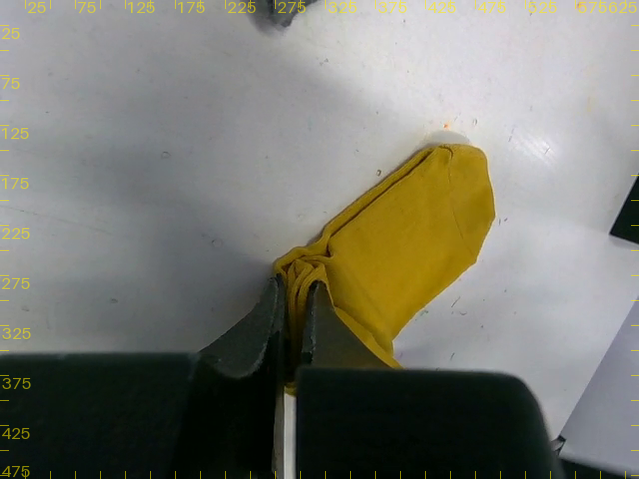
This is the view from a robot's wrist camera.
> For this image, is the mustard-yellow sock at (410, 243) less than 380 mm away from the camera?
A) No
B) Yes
B
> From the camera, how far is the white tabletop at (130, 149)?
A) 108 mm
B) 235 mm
A
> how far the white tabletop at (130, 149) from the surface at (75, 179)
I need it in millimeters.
16 mm
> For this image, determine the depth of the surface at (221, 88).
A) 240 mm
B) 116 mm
B
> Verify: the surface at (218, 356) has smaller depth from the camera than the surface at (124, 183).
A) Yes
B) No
A
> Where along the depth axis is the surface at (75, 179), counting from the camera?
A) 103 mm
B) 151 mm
A
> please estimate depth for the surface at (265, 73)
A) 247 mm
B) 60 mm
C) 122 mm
C
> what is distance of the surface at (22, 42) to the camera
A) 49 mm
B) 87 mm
B
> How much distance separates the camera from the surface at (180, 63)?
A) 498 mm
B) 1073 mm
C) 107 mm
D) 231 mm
C
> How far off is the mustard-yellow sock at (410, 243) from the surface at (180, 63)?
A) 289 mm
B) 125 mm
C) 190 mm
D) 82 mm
B
